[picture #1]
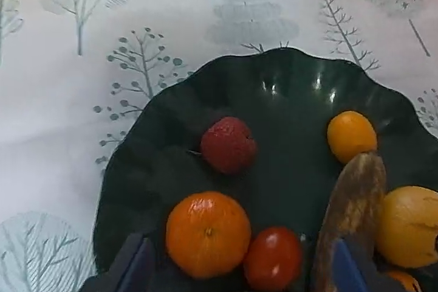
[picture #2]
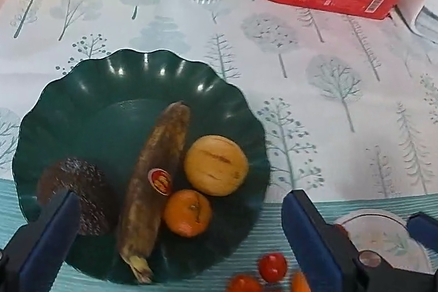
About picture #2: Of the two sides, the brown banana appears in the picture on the left.
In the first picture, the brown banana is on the right.
